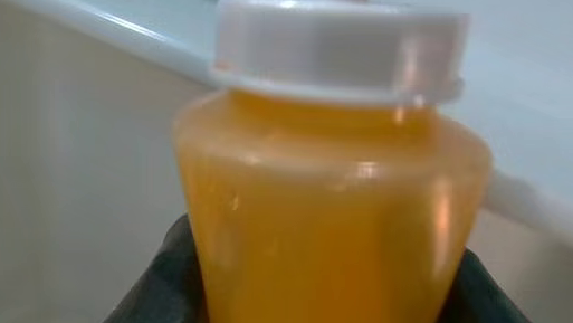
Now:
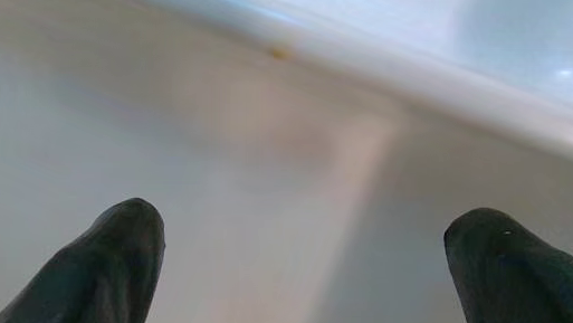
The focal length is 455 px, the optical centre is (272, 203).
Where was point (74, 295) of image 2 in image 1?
on the gripper
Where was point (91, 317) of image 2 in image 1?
on the gripper
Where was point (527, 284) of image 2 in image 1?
on the gripper
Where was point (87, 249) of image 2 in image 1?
on the gripper
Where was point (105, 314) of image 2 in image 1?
on the gripper
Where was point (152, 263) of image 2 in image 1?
on the gripper
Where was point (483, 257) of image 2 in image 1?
on the gripper
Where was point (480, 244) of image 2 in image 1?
on the gripper
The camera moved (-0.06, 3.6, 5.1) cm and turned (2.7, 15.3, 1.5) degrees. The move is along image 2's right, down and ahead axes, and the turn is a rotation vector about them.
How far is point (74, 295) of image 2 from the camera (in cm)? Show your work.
In image 1: it moves with the camera, so can't triangulate
Estimated depth: about 6.3 cm
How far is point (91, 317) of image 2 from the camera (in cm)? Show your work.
In image 1: it moves with the camera, so can't triangulate
Estimated depth: about 6.4 cm
